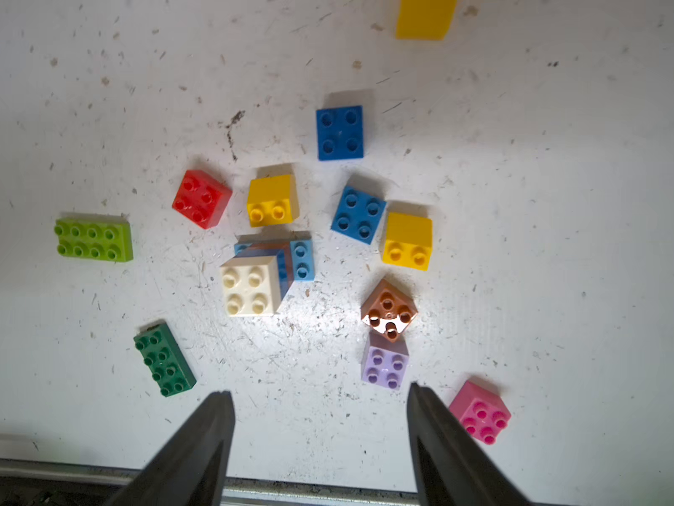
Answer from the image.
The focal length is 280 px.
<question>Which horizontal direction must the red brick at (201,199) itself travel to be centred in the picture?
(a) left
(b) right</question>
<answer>b</answer>
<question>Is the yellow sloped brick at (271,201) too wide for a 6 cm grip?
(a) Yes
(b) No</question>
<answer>b</answer>
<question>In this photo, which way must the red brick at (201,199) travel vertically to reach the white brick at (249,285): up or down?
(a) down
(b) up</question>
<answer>a</answer>
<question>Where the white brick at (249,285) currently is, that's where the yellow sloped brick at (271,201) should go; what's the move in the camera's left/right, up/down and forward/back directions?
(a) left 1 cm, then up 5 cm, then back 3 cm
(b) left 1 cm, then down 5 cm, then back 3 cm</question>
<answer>b</answer>
